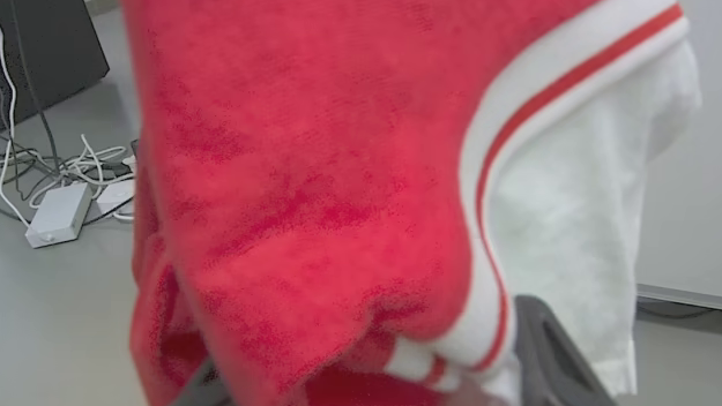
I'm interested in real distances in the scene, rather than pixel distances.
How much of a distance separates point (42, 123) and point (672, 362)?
1820mm

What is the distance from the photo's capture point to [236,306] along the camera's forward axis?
67 millimetres

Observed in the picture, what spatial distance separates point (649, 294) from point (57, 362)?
85.9 cm

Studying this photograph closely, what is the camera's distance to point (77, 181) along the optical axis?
4.461 ft

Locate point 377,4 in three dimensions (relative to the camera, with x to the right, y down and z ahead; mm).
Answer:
(2, -27, 82)

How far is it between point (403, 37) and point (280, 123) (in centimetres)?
2.4

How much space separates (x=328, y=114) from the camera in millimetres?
76

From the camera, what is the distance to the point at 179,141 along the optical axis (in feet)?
0.23

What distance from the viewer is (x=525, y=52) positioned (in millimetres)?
100

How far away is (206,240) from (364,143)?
24mm

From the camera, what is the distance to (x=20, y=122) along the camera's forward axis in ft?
5.94

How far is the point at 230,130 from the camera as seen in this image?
7.1 centimetres

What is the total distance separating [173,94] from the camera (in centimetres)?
6.9

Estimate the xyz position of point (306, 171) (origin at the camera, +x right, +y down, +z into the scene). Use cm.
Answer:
(-0.7, -0.4, 7.4)

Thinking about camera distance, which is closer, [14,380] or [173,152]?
[173,152]
